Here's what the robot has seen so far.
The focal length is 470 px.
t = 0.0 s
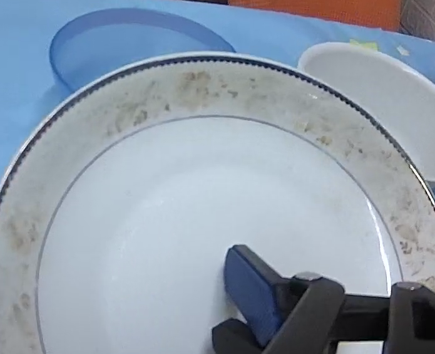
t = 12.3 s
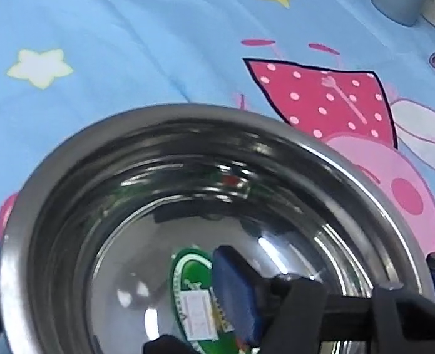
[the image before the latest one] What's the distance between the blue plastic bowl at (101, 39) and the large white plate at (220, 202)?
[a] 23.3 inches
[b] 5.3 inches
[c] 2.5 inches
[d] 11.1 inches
b

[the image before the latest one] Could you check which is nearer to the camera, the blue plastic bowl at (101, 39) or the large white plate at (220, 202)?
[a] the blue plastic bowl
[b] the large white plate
b

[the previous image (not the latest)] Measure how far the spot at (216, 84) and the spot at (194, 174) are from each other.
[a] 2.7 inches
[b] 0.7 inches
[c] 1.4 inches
c

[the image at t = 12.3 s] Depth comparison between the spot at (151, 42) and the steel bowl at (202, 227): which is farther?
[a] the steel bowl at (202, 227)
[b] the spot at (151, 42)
b

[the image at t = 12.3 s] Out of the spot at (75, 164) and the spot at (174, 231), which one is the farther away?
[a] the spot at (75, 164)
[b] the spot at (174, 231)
b

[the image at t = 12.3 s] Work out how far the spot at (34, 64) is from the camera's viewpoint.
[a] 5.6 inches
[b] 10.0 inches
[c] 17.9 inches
b

